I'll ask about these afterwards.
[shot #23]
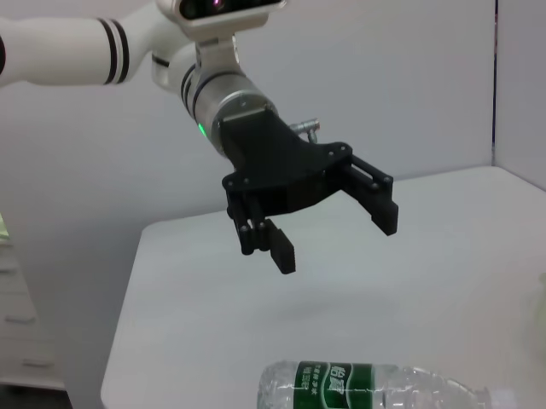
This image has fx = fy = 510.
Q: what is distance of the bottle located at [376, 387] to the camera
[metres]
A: 0.357
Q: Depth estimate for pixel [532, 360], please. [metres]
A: 0.441
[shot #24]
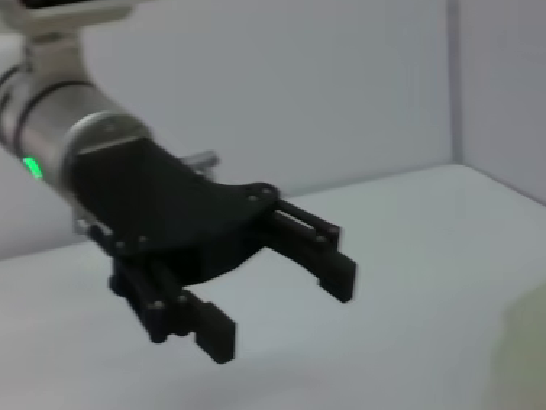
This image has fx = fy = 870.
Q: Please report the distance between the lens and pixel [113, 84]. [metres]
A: 0.869
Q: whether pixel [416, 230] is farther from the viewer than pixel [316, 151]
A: no
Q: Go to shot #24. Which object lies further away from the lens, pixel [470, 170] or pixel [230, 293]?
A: pixel [470, 170]
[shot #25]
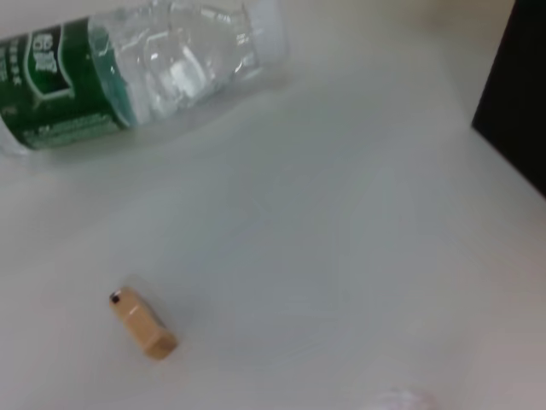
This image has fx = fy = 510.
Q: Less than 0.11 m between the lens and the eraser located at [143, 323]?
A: no
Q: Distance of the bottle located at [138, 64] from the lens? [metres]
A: 0.262
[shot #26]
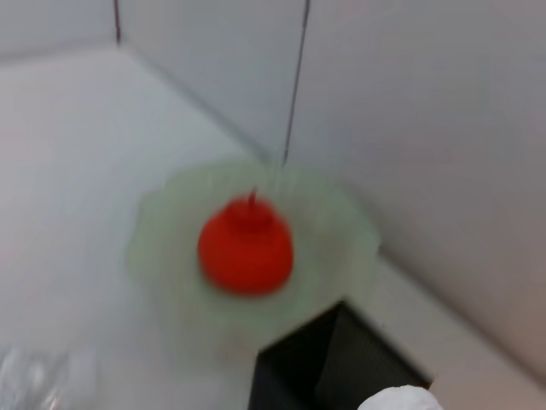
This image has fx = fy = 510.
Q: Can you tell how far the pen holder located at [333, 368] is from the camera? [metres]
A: 0.352
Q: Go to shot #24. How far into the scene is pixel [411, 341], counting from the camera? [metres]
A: 0.628
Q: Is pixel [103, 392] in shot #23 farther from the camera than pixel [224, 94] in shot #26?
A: no
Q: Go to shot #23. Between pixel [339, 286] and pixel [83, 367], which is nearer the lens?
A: pixel [339, 286]
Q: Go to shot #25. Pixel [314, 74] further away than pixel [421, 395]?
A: yes
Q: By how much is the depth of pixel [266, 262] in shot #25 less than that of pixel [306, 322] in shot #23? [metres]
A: 0.279
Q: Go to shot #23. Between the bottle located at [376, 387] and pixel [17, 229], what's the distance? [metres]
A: 0.708
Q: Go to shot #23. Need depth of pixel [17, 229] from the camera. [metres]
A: 0.854
